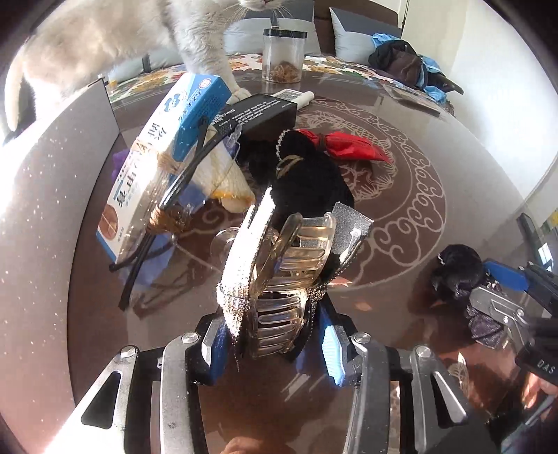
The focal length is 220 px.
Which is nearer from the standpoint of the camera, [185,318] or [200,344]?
[200,344]

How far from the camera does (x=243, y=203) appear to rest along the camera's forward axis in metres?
0.14

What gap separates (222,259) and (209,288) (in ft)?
0.07

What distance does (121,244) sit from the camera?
0.12m

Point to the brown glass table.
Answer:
(401, 314)

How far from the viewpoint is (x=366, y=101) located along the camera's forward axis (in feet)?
1.06

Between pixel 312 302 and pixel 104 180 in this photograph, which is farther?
pixel 104 180

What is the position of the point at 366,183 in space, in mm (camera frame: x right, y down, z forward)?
(92, -58, 193)

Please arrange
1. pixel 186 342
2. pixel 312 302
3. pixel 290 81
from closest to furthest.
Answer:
pixel 186 342 < pixel 312 302 < pixel 290 81

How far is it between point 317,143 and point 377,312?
0.514 feet

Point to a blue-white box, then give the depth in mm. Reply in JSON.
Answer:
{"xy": [164, 164], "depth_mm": 115}

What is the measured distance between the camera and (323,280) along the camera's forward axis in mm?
98

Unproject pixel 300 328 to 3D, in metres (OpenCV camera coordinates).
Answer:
(0.014, 0.043, 0.101)

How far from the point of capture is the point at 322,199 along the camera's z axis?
0.13 meters

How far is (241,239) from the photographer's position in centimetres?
9.1

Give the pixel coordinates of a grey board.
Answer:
[45, 217]

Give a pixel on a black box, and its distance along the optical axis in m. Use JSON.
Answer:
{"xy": [265, 112], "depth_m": 0.190}

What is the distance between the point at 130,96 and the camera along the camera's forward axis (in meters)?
0.34

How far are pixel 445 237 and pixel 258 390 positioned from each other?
8.42 inches

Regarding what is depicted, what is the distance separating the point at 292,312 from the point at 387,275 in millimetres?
90

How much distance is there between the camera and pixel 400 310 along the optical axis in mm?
129
